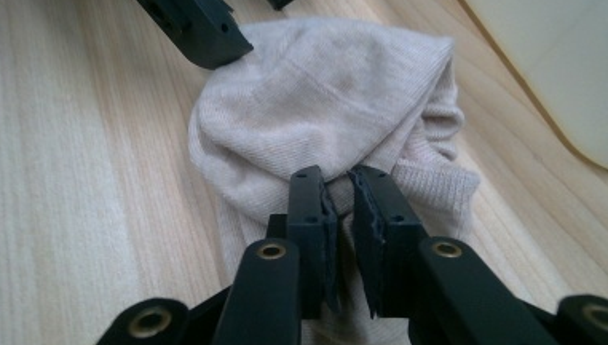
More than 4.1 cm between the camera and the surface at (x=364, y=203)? Yes
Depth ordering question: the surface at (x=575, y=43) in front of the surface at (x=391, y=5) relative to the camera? Yes
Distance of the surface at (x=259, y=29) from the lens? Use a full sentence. From the viewpoint of this photo, the surface at (x=259, y=29) is 11.3 cm away.
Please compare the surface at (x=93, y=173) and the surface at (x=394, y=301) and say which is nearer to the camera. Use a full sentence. The nearer to the camera, of the surface at (x=93, y=173) and the surface at (x=394, y=301), is the surface at (x=394, y=301).
